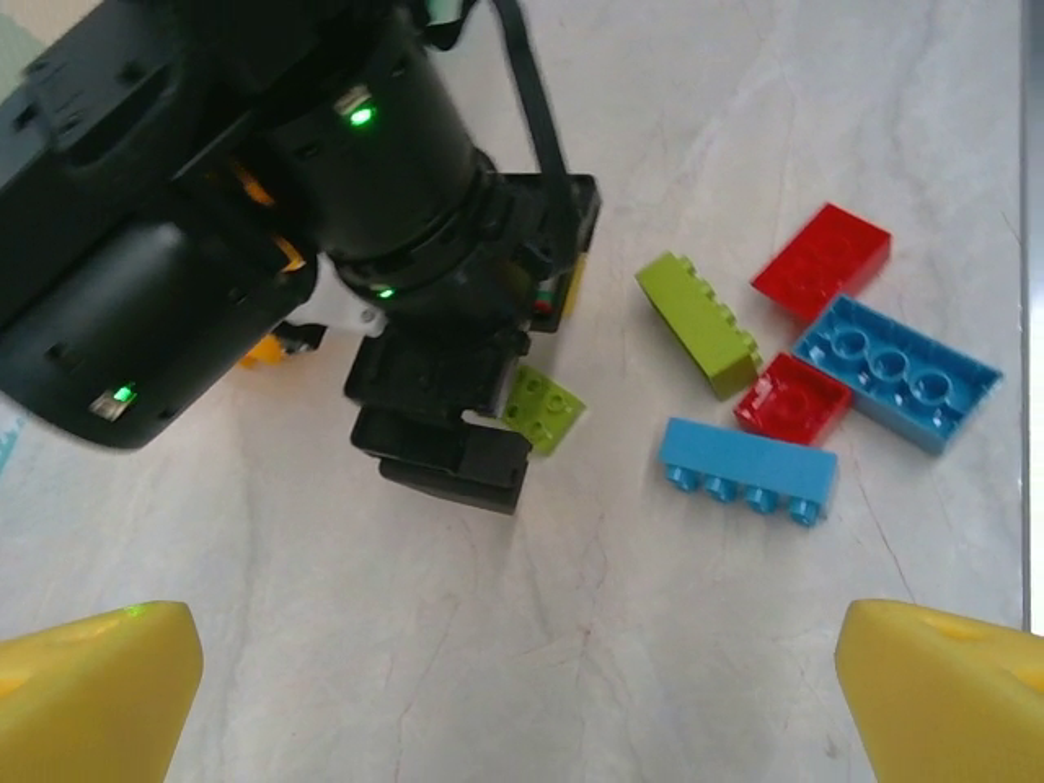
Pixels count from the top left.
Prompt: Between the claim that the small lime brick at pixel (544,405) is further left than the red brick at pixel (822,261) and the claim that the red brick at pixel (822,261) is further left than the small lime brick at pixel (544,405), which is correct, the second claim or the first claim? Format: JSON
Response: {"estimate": "the first claim"}

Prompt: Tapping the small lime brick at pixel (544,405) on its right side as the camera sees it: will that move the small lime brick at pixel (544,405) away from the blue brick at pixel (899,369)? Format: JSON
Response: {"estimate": "yes"}

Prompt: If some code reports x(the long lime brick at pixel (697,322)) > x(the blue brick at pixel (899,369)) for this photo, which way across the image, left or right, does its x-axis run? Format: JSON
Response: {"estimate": "left"}

